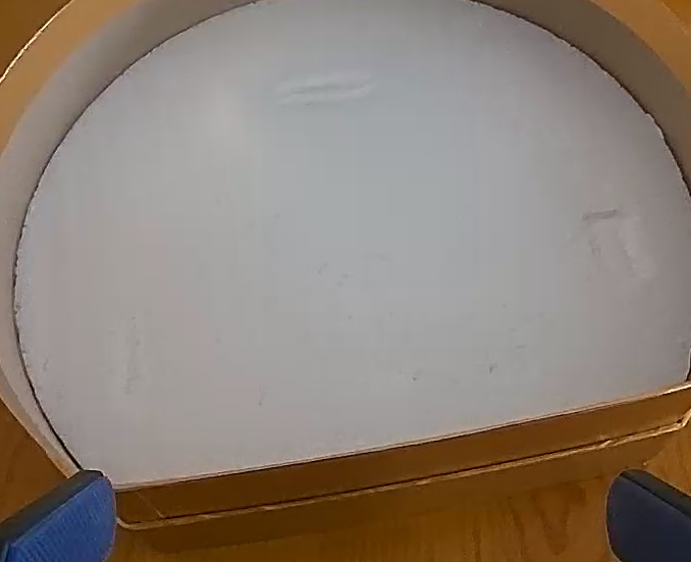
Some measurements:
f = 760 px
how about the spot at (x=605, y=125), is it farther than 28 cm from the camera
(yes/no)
Yes
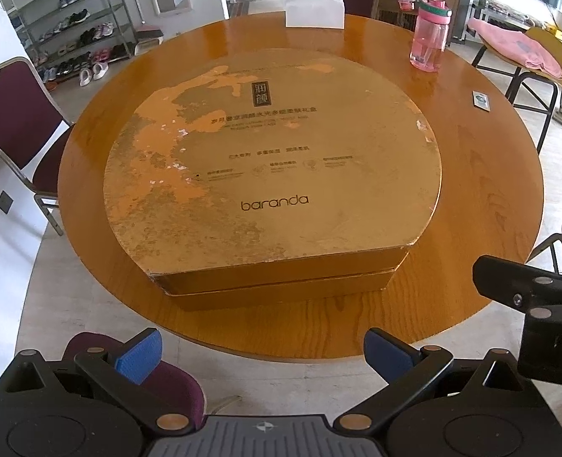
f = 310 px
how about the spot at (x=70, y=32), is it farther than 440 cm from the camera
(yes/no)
No
